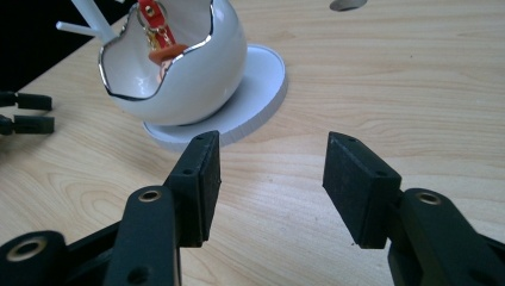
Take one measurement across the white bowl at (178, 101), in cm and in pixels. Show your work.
True size ≈ 13.5 cm
Edge pixels: (99, 62), (244, 62)
Size in pixels = 244 - 99 = 145 px
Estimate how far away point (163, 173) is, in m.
0.24
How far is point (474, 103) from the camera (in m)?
0.20
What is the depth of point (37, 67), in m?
0.77
